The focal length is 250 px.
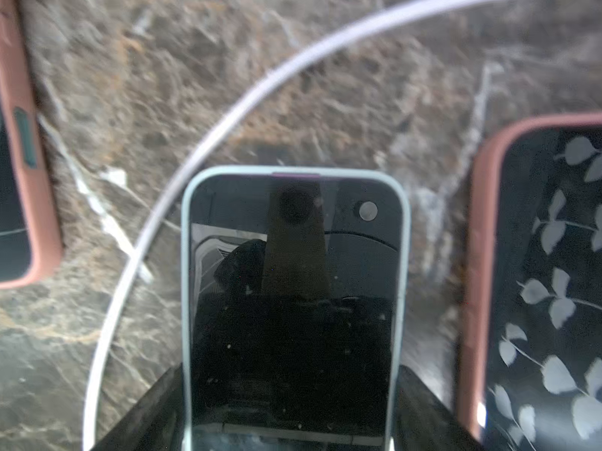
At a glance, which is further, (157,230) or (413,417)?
(157,230)

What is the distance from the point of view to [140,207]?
0.326 ft

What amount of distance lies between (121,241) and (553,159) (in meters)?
0.156

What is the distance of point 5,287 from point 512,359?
0.195 m

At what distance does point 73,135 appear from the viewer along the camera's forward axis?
9.8cm

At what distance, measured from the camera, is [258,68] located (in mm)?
94

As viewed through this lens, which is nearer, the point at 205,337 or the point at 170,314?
the point at 205,337

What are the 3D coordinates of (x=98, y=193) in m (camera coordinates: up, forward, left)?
(0.012, 0.099, 0.084)

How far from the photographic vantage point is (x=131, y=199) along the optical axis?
9.9 cm

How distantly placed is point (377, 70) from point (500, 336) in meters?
0.095

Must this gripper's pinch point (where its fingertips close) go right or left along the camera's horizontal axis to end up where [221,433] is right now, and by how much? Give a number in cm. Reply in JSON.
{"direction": "left", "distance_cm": 2.0}

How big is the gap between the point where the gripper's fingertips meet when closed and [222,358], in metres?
0.028

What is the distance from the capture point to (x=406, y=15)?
9.0cm

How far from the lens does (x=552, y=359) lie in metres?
0.090

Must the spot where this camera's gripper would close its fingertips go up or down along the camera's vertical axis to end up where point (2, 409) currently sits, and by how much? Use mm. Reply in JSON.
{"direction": "down", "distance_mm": 29}

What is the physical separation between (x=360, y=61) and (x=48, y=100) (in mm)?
124

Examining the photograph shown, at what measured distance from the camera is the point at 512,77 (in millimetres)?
91

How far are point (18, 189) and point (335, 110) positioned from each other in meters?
0.124

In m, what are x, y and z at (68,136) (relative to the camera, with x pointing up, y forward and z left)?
(0.034, 0.098, 0.095)

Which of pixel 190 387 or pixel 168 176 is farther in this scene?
pixel 168 176

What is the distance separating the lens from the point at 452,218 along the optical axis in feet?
0.312

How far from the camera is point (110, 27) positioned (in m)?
0.094

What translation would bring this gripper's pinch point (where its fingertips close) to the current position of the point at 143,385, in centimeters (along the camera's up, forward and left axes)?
(-1.3, 1.1, 6.3)

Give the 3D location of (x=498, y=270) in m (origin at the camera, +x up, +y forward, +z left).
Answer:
(-0.014, 0.089, -0.065)

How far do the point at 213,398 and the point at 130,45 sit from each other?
12.4cm
